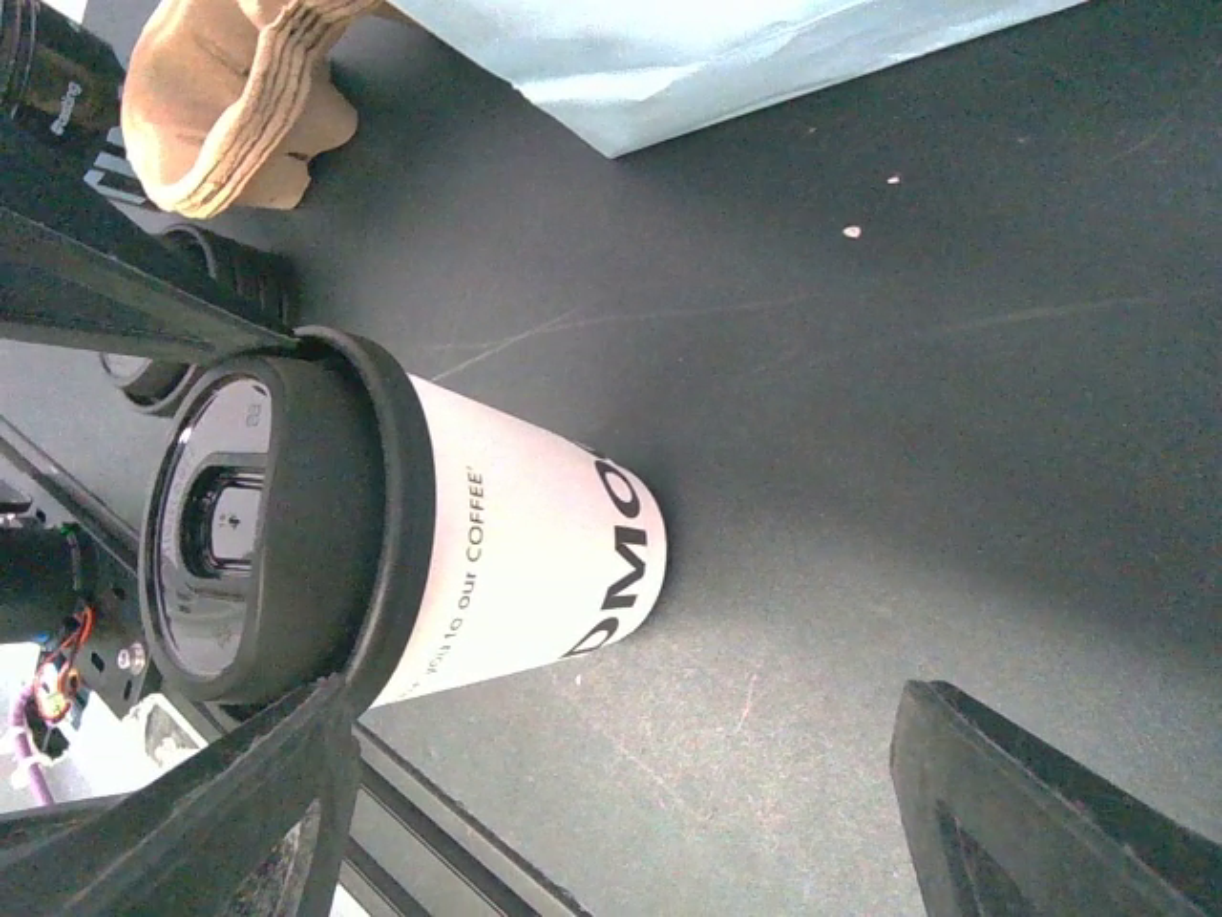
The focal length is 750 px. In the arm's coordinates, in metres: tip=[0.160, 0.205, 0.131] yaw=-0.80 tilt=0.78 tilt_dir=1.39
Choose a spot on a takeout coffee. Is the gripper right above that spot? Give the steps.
Takeout coffee: pixel (499, 556)
Spot straight below the gripper: (857, 645)
Offset right in the picture ≈ -0.050 m
Offset up in the picture ≈ 0.023 m
Picture right, in the arm's axes = (cos(yaw), sin(yaw)) = (cos(-0.80), sin(-0.80)) = (0.697, -0.717)
Picture up, in the arm's axes = (-sin(yaw), cos(yaw)) = (0.717, 0.697)
Move = offset right × picture right + offset up × picture up = -0.050 × (0.697, -0.717) + 0.023 × (0.717, 0.697) = (-0.018, 0.052) m
Goal = tip + move = (0.160, 0.205) + (-0.018, 0.052) = (0.142, 0.257) m
Length of the move = √((-0.018)² + 0.052²) = 0.055 m
Lined up (within 0.02 m)? 0.055 ≥ 0.02, so no
